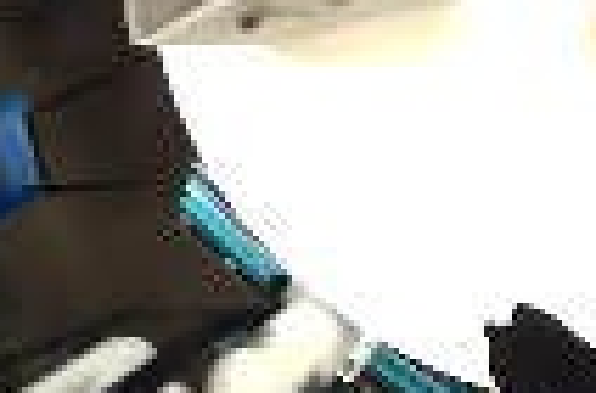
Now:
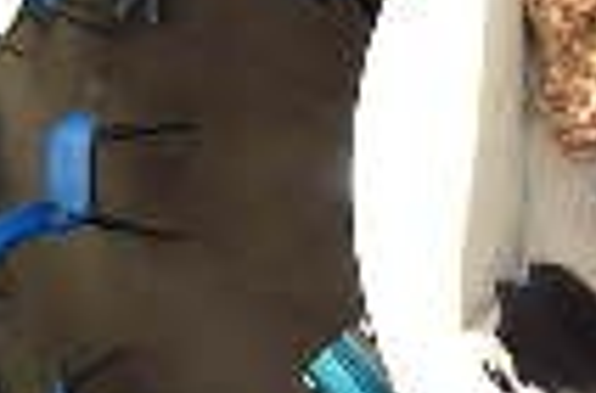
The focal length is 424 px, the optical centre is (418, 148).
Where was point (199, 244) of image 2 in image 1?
[151, 185]
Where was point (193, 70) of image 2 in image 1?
[107, 26]
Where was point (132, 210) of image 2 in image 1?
[84, 171]
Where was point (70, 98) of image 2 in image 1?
[11, 96]
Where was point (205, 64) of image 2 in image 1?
[115, 18]
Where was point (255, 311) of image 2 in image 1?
hidden
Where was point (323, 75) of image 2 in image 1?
out of view
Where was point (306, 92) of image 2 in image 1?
hidden
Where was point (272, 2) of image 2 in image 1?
out of view
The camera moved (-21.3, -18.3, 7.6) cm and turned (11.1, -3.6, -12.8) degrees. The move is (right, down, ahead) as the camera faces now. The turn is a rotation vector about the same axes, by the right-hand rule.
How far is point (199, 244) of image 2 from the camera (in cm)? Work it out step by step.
Same point in image 1: (151, 185)
Lens distortion: too large to triangulate
Depth ≈ 180.6 cm
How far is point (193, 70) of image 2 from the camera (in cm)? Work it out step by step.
Same point in image 1: (107, 26)
Lens distortion: too large to triangulate
Depth ≈ 195.8 cm
